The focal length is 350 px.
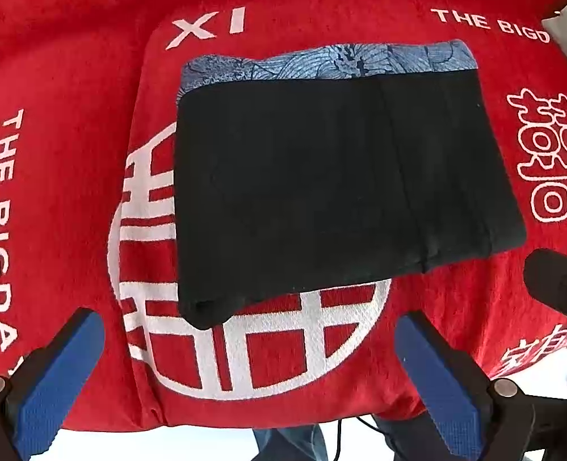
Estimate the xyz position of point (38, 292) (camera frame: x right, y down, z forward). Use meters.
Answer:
(-0.271, 0.074, 0.320)

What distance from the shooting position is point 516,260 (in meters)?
0.306

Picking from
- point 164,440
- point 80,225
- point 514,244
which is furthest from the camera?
point 164,440

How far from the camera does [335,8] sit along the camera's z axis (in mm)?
407

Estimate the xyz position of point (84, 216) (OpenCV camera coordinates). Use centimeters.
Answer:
(-22.2, -1.4, 34.8)

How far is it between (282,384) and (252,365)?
34 mm

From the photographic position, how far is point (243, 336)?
300 mm

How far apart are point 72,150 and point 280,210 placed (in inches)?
10.96

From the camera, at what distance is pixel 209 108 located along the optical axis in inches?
11.80

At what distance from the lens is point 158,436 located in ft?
2.864

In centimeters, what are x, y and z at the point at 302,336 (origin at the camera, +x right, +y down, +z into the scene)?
(1.8, 9.3, 30.1)

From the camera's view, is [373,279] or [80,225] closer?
[373,279]

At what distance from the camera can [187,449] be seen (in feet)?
2.879

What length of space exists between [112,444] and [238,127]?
106.3 cm

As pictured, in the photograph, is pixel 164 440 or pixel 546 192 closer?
pixel 546 192

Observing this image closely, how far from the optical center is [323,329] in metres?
0.301

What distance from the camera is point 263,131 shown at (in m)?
0.291

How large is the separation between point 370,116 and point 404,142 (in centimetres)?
3.7

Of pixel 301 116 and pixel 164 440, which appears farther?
pixel 164 440

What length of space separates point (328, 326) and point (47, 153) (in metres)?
0.382

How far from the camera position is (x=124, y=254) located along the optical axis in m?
0.321

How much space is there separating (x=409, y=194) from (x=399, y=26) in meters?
0.269

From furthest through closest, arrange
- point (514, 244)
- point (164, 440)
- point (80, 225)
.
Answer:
point (164, 440) > point (80, 225) > point (514, 244)
